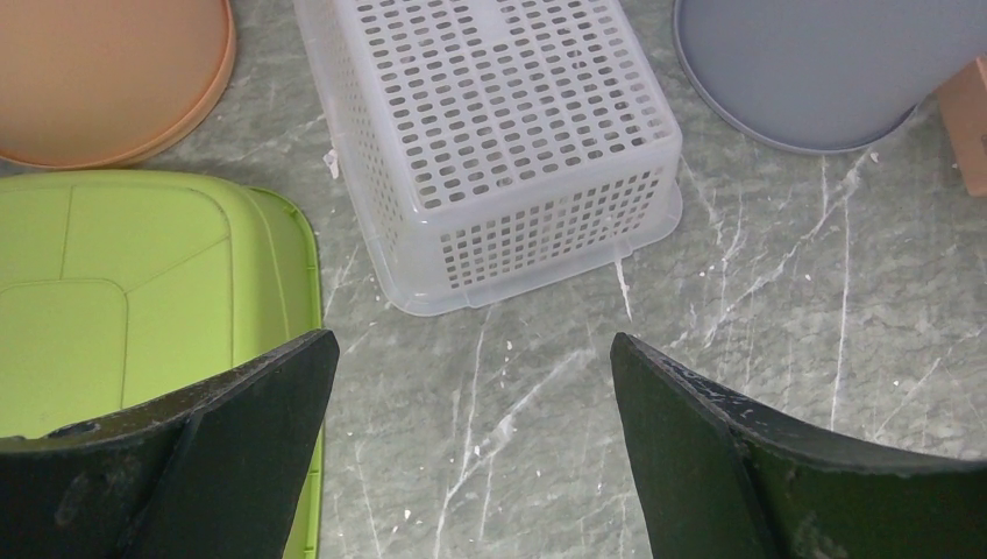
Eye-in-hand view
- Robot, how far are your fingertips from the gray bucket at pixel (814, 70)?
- Roughly 15.3 in.
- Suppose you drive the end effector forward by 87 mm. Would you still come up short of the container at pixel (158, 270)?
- yes
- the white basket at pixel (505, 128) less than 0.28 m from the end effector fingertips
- yes
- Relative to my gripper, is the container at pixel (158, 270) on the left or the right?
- Should be left.
